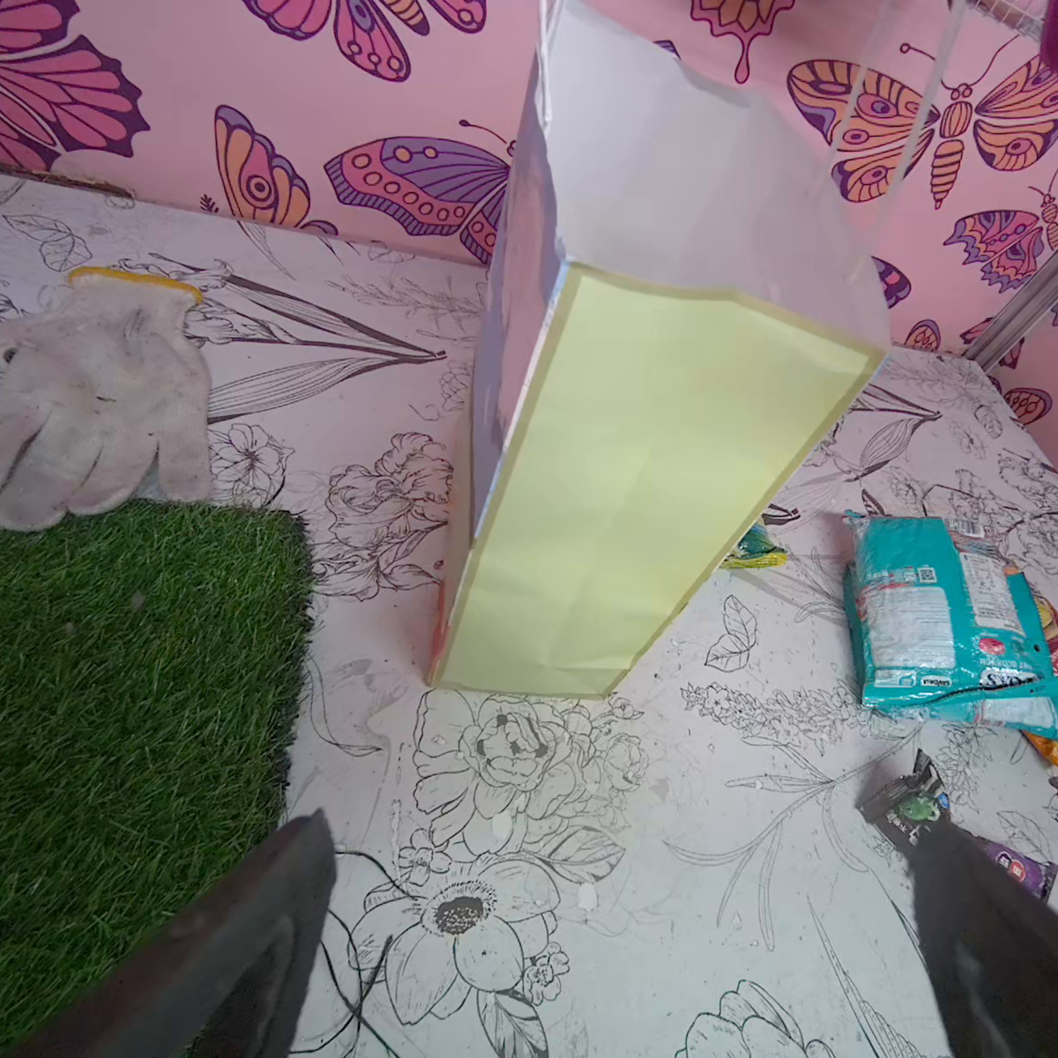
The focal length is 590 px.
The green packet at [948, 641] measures 0.146 m across.
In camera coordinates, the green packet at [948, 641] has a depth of 0.440 m.
